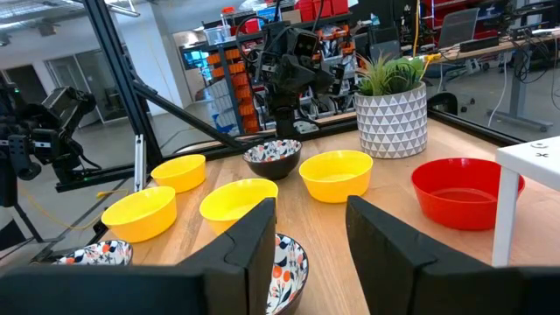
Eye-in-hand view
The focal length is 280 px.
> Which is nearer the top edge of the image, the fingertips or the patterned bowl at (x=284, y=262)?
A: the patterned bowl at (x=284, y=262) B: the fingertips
B
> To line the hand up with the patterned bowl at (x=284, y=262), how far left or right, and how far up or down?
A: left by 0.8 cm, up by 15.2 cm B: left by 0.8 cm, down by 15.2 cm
B
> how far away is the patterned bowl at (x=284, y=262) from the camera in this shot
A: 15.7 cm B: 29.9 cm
B
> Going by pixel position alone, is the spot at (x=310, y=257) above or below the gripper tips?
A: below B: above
A
